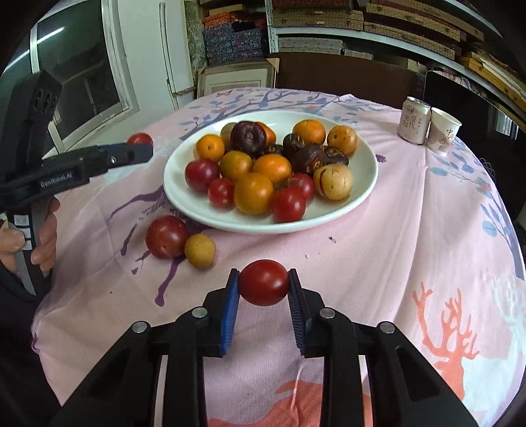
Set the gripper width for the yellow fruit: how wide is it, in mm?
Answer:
26
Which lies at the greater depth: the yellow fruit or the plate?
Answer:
plate
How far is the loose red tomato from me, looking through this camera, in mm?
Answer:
157
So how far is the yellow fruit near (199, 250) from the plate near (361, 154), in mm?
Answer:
215
